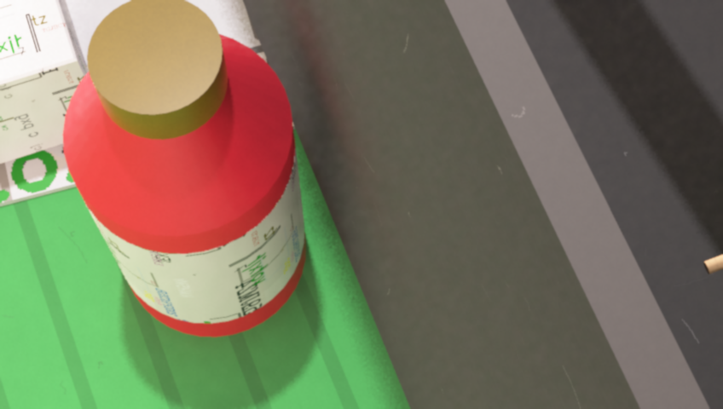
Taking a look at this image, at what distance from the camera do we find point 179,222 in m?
0.305

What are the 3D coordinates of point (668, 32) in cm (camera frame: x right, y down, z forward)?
(10.3, -5.7, 42.4)

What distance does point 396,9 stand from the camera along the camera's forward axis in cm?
21.0

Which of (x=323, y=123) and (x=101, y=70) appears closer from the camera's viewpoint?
(x=101, y=70)

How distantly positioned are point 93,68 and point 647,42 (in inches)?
8.32

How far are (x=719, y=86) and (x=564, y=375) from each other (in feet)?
0.832

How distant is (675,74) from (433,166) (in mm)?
216

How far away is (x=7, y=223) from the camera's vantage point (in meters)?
0.404

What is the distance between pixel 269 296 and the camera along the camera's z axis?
375 millimetres

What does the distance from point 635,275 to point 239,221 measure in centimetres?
16.2

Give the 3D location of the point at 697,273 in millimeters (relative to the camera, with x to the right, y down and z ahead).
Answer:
(104, 21, 392)

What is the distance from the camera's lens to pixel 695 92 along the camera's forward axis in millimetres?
415

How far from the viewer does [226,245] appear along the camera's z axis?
0.321 metres

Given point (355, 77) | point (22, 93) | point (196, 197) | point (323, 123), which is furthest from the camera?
point (22, 93)

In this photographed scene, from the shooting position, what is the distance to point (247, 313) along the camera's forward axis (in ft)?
1.236

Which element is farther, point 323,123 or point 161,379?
point 161,379

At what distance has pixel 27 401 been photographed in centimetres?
38.2

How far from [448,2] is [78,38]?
0.890ft

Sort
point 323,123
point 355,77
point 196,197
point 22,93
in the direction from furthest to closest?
1. point 22,93
2. point 323,123
3. point 196,197
4. point 355,77

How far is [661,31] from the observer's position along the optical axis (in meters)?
0.424

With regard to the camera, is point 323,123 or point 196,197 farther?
point 323,123

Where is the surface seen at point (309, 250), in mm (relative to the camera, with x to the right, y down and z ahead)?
(-16, 15, 400)

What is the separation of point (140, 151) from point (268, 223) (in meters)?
0.047
